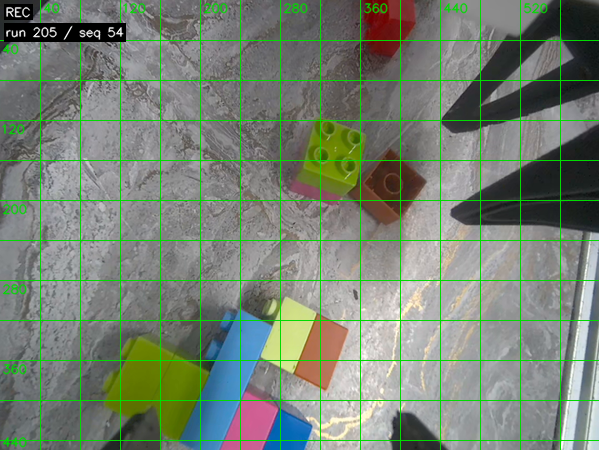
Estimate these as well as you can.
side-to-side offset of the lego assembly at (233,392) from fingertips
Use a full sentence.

The TCP must translate sideways to align with the lego assembly at (233,392), by 2.1 cm to the left.

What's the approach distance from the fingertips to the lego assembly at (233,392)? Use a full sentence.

Moving straight along its axis, the tool tip reaches the level of the lego assembly at (233,392) after 5.7 cm.

